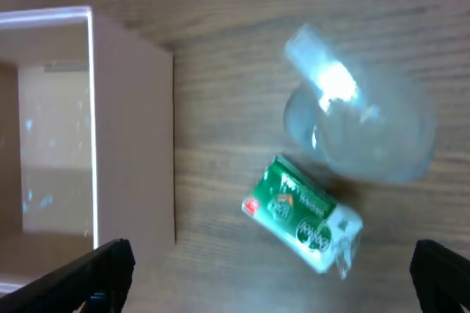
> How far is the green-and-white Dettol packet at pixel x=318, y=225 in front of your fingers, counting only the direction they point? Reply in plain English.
The axial distance from the jaws to the green-and-white Dettol packet at pixel x=318, y=225 is 11.2 cm.
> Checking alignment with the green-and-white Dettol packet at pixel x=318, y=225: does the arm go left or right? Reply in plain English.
To reach the green-and-white Dettol packet at pixel x=318, y=225, the hand has to go right.
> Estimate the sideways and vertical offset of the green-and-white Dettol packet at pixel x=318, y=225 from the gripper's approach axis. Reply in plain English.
The alignment correction needed for the green-and-white Dettol packet at pixel x=318, y=225 in gripper coordinates is 3.8 cm right and 7.9 cm down.
